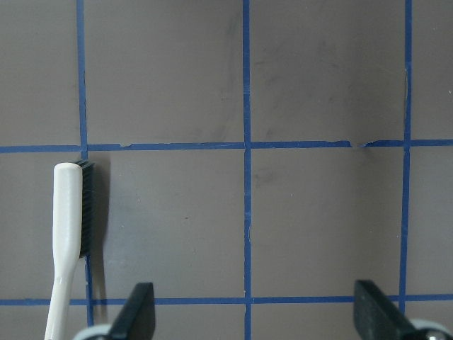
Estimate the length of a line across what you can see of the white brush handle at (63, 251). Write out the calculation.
True span ≈ 3.3 cm
Edge pixels: (53, 251), (78, 252)
Span in the image = √((78 - 53)² + (252 - 251)²) = 25 px
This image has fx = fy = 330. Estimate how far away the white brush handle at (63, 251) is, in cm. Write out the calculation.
Depth = focal length × true span / span in the image = 330 × 3.3 / 25 = 43.6 cm
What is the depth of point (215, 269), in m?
0.502
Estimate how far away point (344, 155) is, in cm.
48.8
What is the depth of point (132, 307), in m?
0.122
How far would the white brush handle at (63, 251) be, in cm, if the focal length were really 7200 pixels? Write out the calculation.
Depth = focal length × true span / span in the image = 7200 × 3.3 / 25 = 950.4 cm
